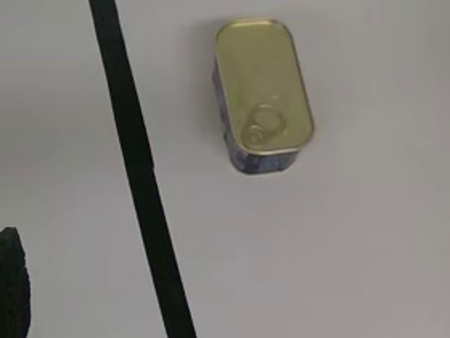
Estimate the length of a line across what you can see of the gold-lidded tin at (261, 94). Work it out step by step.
Physical size ≈ 5.9 cm
Endpoints: (219, 102), (305, 87)
Apparent size = sqrt((305 - 219)^2 + (102 - 87)^2) = 87 px
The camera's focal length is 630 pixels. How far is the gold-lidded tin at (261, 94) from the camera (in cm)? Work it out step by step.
Depth = focal length * physical size / apparent size = 630 * 5.9 / 87 = 42.7 cm
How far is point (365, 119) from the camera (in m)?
0.490
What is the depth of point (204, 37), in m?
0.484
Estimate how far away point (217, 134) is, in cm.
46.0
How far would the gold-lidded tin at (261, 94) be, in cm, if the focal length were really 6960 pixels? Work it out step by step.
Depth = focal length * physical size / apparent size = 6960 * 5.9 / 87 = 472.0 cm
